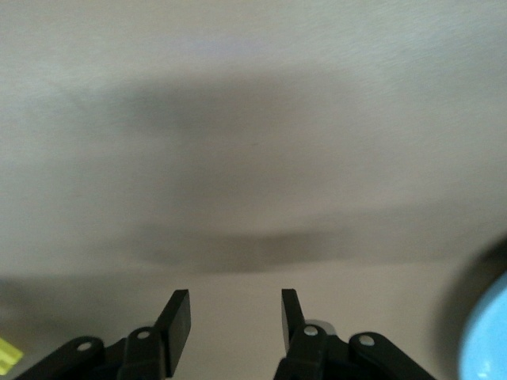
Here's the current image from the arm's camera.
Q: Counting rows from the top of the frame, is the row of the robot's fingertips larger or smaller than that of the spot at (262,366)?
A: smaller
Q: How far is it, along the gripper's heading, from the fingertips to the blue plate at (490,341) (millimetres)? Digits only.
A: 28
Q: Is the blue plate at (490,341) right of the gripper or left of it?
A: right
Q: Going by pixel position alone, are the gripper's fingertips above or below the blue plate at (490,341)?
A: above
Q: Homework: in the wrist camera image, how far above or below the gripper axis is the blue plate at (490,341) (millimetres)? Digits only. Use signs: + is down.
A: 42
